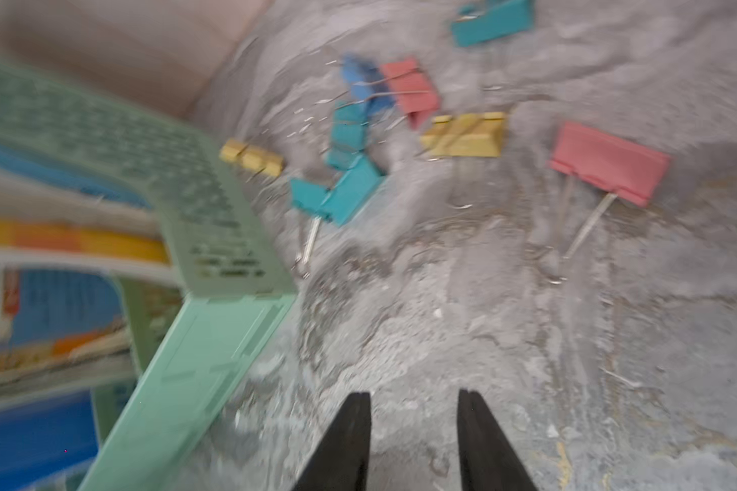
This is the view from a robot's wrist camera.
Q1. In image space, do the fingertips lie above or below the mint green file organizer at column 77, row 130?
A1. below

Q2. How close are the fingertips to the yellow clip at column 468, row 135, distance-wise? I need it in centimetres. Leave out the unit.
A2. 16.2

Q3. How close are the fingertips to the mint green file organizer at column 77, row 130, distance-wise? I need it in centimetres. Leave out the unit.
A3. 34.8

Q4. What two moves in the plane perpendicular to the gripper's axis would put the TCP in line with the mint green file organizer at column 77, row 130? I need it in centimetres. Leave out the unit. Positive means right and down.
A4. (-27.7, -2.3)

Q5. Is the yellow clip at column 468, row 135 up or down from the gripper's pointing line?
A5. up

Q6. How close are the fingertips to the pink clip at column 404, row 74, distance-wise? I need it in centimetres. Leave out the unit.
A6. 22.0

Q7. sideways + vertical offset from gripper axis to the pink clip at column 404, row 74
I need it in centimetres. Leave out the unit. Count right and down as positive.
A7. (-1.2, -6.3)

